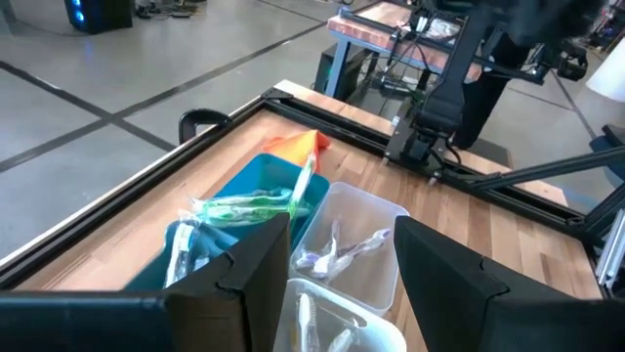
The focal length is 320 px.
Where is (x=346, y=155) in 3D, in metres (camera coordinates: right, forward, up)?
(0.068, 0.673, 0.048)

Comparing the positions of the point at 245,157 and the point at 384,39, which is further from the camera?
the point at 384,39

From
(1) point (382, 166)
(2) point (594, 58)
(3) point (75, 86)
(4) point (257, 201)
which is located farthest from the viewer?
(2) point (594, 58)

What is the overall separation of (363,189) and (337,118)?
8.95 inches

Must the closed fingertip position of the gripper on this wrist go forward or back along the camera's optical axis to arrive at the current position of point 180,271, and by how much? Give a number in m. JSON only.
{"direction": "forward", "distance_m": 0.226}

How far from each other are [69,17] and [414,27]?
307.4 centimetres

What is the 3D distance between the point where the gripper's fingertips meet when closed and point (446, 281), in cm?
4.3

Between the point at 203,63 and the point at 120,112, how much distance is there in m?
1.09

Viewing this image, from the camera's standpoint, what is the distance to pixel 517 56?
57.90 inches

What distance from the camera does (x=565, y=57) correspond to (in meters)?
1.29

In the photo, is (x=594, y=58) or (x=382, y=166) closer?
(x=382, y=166)

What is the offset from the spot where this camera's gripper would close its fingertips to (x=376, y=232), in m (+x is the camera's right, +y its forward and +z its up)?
(0.086, 0.378, -0.064)

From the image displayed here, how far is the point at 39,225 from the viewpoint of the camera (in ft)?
4.36

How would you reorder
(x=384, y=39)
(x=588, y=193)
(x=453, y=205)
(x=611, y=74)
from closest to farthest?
(x=453, y=205) < (x=384, y=39) < (x=588, y=193) < (x=611, y=74)

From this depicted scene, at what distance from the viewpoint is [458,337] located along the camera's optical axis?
68 mm

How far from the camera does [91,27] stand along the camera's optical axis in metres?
2.81

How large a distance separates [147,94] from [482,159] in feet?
7.59

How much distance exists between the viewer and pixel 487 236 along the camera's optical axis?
0.57 meters

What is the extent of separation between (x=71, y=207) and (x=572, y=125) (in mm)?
4614

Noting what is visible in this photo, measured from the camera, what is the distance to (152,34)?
3.14 metres

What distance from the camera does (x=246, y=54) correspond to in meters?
3.26

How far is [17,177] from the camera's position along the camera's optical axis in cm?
149.0

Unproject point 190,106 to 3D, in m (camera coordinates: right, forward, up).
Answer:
(-0.900, 2.298, 0.528)

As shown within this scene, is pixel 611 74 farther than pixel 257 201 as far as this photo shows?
Yes

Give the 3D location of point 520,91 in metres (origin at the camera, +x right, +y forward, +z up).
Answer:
(2.710, 4.103, 1.141)

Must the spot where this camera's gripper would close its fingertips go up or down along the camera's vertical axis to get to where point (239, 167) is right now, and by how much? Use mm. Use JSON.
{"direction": "up", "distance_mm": 39}

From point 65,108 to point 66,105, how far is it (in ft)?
0.14
